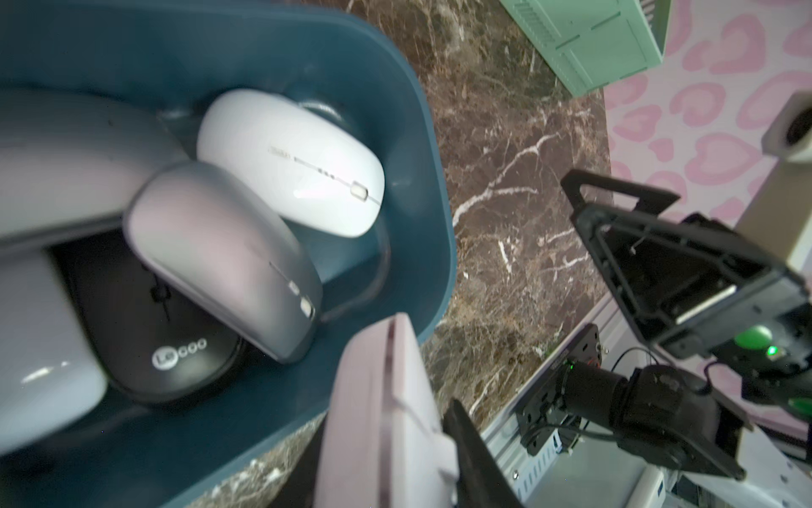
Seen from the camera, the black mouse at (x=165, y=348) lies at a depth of 5 inches.
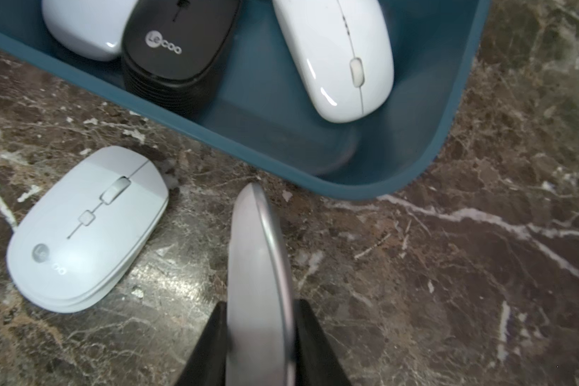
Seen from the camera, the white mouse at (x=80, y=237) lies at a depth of 5 inches.
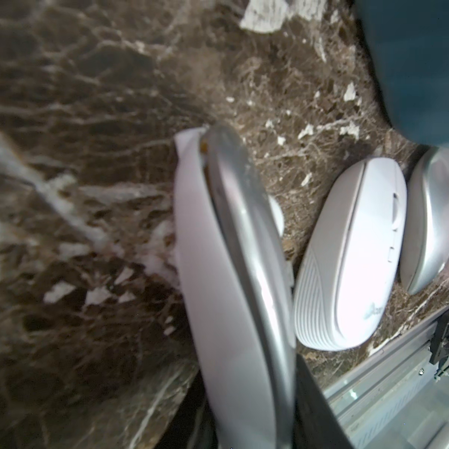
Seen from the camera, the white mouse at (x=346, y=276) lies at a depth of 4 inches.
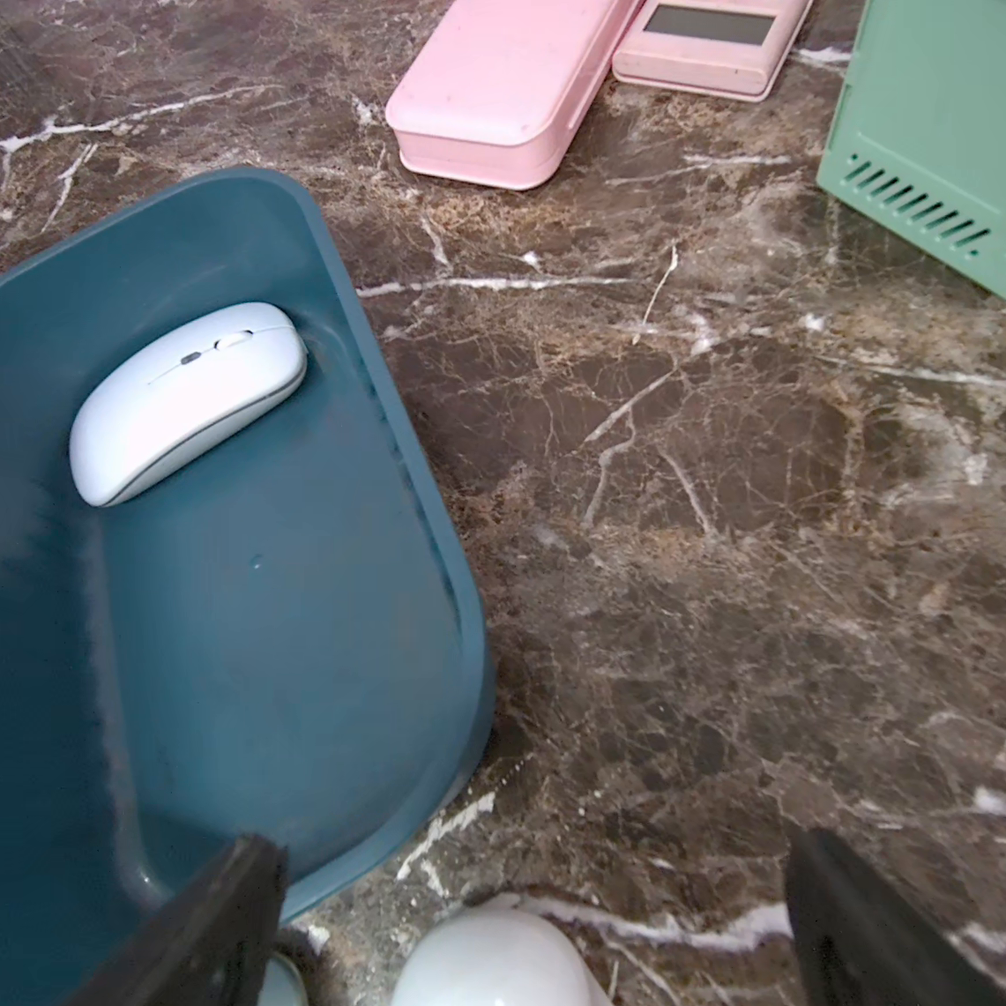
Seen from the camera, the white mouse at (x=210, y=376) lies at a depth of 10 inches.
